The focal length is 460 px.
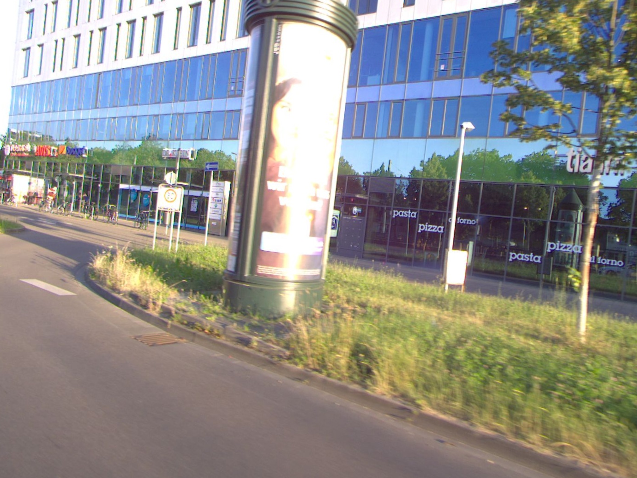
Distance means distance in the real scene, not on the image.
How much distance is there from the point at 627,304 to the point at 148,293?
14.9m

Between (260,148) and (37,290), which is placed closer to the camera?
(260,148)

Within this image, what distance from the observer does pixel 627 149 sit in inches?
239

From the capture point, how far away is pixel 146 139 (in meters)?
33.1

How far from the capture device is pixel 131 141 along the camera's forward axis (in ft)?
112

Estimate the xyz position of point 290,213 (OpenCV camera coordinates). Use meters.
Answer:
(-0.37, -0.34, 6.39)

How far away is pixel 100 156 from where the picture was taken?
36.6 m

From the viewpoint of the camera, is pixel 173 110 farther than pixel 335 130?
Yes

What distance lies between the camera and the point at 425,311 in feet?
25.1

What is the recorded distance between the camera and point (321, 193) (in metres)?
6.64

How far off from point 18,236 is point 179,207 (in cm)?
717

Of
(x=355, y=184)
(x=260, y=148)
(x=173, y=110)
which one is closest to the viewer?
(x=260, y=148)

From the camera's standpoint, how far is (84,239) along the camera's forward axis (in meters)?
17.3

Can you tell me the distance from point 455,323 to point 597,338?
2.42m

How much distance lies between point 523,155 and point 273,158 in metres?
13.7

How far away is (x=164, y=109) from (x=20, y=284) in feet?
86.0

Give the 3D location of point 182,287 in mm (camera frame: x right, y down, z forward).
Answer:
(-2250, 789, 7894)

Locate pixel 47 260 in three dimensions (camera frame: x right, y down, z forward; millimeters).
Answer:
(-6041, 470, 10892)

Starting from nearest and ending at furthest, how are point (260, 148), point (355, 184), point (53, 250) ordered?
1. point (260, 148)
2. point (53, 250)
3. point (355, 184)

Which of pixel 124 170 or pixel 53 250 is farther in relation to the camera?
pixel 124 170

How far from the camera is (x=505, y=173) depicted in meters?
17.4

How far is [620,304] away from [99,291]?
14914mm

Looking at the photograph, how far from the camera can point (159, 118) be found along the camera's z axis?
32.2 metres
